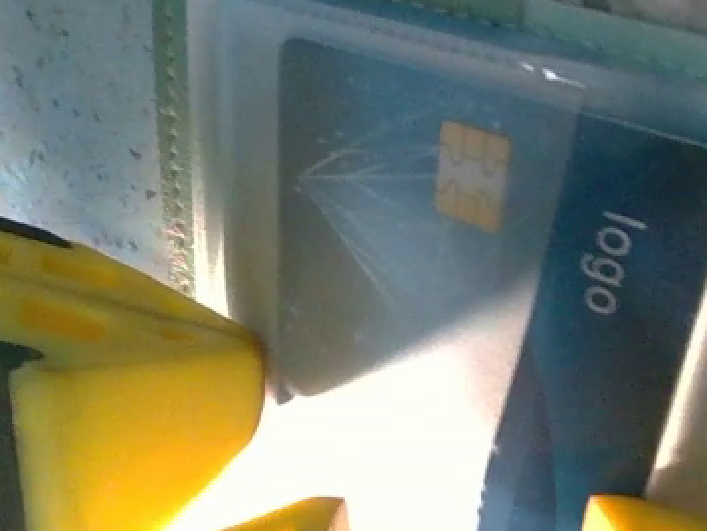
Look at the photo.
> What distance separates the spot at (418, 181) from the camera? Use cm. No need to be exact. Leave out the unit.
9
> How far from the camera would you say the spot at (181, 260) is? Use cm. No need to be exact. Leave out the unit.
15
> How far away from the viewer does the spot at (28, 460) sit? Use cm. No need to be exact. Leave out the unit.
9
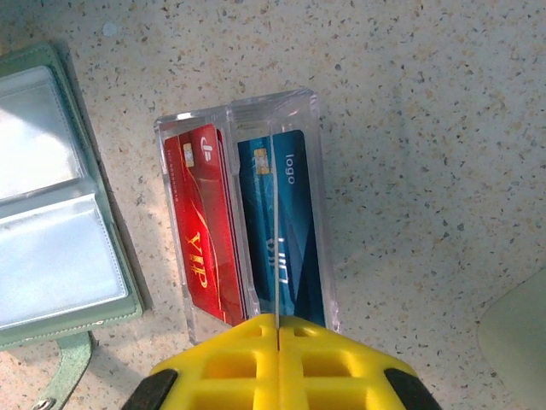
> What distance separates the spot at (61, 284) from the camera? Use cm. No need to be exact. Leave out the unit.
19
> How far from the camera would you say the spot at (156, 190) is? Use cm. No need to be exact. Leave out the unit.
19
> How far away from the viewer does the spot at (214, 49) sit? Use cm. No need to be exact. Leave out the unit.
18
